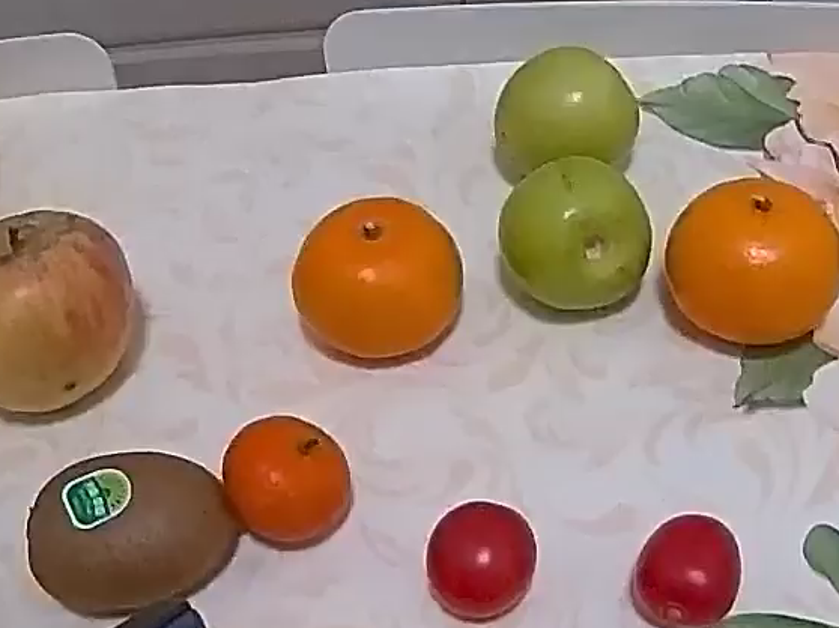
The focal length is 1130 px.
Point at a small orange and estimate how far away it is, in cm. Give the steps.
Pixel: (757, 253)
Edge pixels: (754, 176), (754, 346)
Apparent size = 346 - 176 = 170 px
Physical size: about 5.8 cm
Depth = focal length * physical size / apparent size = 1130 * 5.8 / 170 = 38.6 cm
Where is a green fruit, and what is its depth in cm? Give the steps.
Pixel: (573, 233)
Edge pixels: (498, 234), (651, 234)
Apparent size = 651 - 498 = 153 px
Physical size: about 5.2 cm
Depth = focal length * physical size / apparent size = 1130 * 5.2 / 153 = 38.4 cm
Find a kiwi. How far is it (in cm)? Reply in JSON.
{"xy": [122, 532], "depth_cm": 30.6}
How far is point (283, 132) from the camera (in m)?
0.476
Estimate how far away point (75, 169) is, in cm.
46.4
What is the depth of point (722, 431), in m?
0.366
